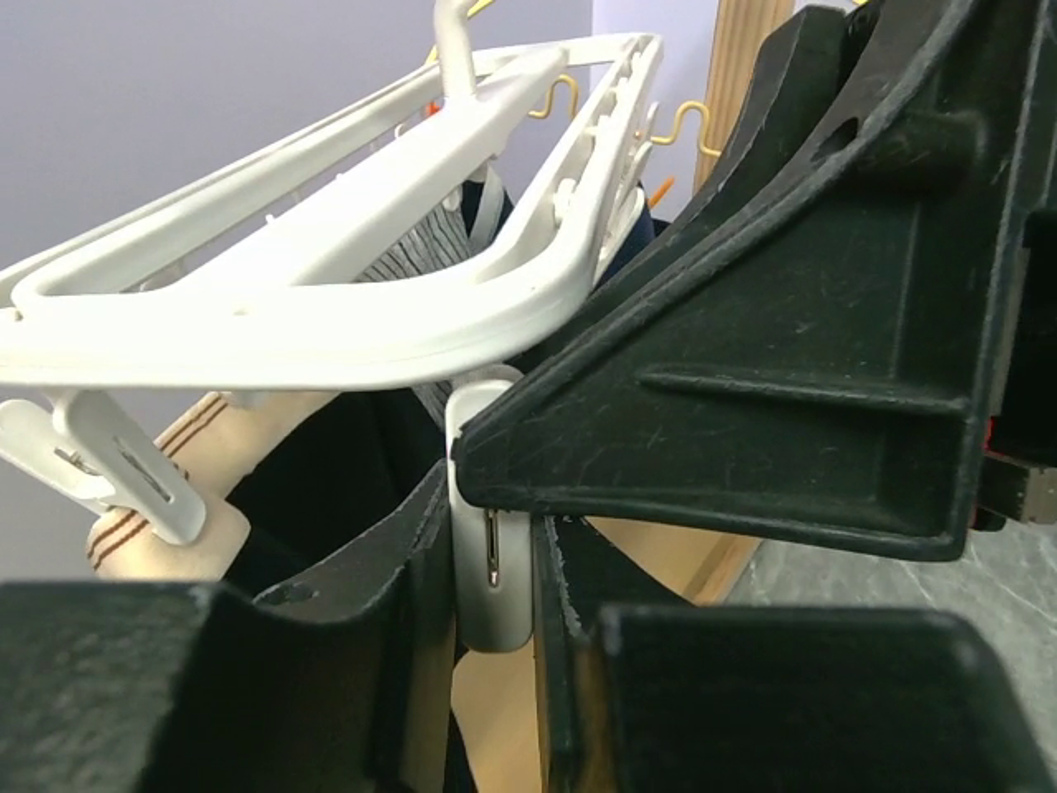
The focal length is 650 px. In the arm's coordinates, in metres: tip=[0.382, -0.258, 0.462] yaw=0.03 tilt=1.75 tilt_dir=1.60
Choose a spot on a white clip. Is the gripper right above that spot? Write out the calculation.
White clip: pixel (489, 541)
Spot straight below the gripper: (500, 477)
Gap right in the picture ≈ 0.000 m
Gap up in the picture ≈ -0.028 m
Picture right, in the arm's axes = (cos(yaw), sin(yaw)) = (cos(0.03), sin(0.03)) = (1.000, 0.030)
Picture up, in the arm's axes = (-sin(yaw), cos(yaw)) = (-0.030, 1.000)
Move = gap right * picture right + gap up * picture up = 0.000 * (1.000, 0.030) + (-0.028) * (-0.030, 1.000) = (0.001, -0.028) m
New position = tip + move = (0.382, -0.258) + (0.001, -0.028) = (0.383, -0.286) m
Distance to move = sqrt(0.001^2 + (-0.028)^2) = 0.028 m
Lined up (within 0.02 m)? 0.028 >= 0.02, so no
